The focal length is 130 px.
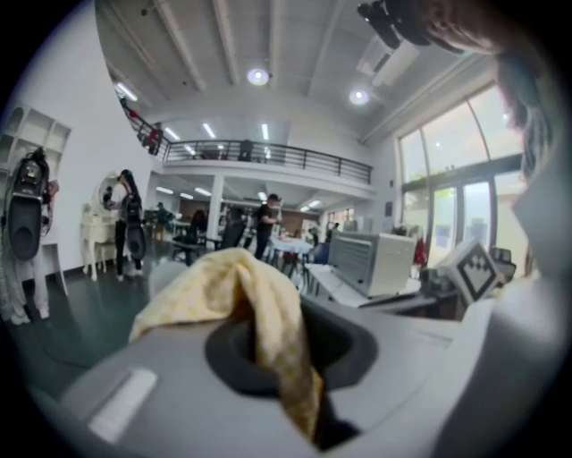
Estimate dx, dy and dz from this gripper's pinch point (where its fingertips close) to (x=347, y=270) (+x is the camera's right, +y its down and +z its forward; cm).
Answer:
(30.1, 16.0, 53.1)

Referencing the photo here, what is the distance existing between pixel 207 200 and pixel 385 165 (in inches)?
281.77

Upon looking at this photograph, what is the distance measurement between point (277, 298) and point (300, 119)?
5.50 metres

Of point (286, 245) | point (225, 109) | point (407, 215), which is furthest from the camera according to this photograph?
point (225, 109)

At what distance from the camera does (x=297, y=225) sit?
645.8cm

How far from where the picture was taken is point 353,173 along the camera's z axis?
432.1cm

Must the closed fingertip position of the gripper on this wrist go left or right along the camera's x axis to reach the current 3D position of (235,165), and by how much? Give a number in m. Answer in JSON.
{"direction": "left", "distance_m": 1.531}

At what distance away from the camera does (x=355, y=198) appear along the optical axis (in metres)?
4.62

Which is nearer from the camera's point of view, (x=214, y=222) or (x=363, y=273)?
(x=363, y=273)

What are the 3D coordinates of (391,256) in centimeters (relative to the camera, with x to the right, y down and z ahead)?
(43.7, 11.4, 47.3)

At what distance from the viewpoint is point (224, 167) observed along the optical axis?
3.64m

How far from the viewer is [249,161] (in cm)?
399.2

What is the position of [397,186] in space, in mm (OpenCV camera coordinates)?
(3267, -1263, 3236)

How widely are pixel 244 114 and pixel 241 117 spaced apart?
0.20 m

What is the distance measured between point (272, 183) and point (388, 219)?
3.89 m

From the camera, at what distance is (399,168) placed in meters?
3.21

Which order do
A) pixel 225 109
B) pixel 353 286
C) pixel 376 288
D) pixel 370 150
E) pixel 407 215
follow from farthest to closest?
1. pixel 370 150
2. pixel 225 109
3. pixel 407 215
4. pixel 353 286
5. pixel 376 288

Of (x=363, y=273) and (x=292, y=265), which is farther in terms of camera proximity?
(x=292, y=265)

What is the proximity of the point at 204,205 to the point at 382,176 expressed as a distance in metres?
7.21

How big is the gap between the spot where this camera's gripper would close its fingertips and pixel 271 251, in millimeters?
1913

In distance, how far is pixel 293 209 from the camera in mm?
6371

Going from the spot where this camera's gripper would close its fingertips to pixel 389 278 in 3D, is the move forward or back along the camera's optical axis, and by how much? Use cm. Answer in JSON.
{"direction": "forward", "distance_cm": 36.5}

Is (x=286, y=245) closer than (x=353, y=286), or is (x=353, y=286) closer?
(x=353, y=286)

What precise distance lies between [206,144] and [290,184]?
3.37 metres

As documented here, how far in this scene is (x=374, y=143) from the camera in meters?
4.08

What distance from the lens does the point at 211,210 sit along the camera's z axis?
3.63 metres

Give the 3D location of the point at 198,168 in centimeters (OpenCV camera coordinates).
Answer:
(-274.7, -188.8, 355.4)
